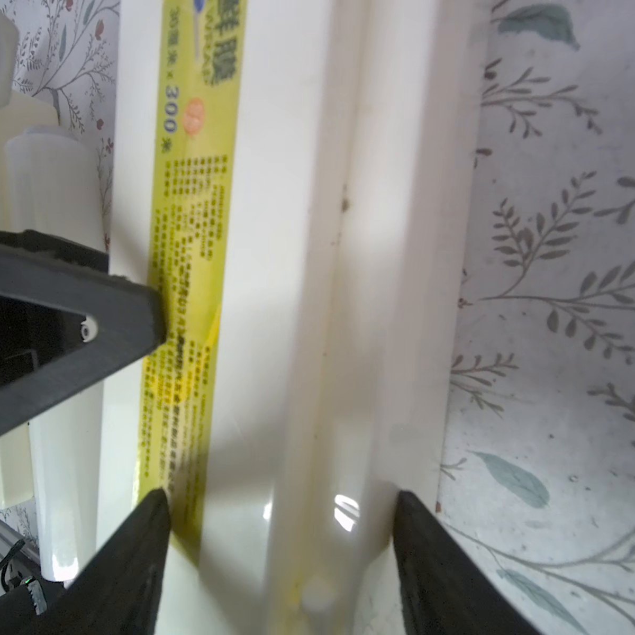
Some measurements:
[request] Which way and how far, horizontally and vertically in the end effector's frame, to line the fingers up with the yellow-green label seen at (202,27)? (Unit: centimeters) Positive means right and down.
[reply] -2.1, -10.8
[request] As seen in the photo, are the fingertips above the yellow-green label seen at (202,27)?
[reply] no
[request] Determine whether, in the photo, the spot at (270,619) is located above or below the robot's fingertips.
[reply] below
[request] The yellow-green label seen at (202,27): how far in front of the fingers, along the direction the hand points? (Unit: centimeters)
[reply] 4.9
